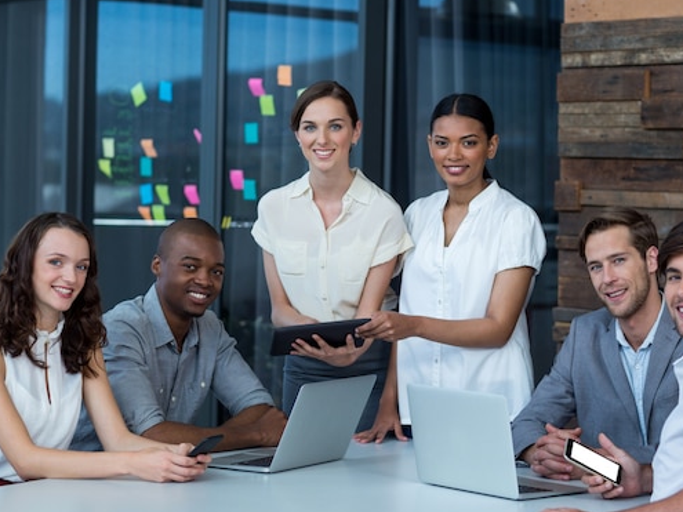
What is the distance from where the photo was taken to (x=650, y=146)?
436 centimetres

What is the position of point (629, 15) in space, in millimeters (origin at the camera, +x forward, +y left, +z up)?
(4417, -952, 793)

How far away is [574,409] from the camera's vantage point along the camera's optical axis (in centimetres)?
344

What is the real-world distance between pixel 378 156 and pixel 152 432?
91.9 inches

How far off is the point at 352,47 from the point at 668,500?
3.52 meters

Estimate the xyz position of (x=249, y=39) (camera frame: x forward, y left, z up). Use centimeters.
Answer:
(600, 41, 97)

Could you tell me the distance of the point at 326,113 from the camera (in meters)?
3.82

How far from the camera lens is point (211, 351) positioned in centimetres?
379

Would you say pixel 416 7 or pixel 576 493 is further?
pixel 416 7

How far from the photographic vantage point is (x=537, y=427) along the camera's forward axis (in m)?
3.33

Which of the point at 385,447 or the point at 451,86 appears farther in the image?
the point at 451,86

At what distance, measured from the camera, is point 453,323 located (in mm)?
3639

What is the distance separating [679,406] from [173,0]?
4.24m

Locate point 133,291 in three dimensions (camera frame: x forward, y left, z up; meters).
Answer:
(6.49, 1.01, -0.17)

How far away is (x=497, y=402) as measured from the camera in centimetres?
283

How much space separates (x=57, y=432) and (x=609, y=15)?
7.70 ft

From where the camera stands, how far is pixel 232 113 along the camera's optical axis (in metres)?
6.05

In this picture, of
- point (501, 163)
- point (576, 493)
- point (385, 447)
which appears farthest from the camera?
point (501, 163)

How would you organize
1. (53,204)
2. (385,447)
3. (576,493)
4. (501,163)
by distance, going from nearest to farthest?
(576,493), (385,447), (501,163), (53,204)

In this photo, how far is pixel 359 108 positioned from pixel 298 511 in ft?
9.75

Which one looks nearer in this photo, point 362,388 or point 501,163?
point 362,388

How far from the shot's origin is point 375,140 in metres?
5.45

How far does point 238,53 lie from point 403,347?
253 centimetres
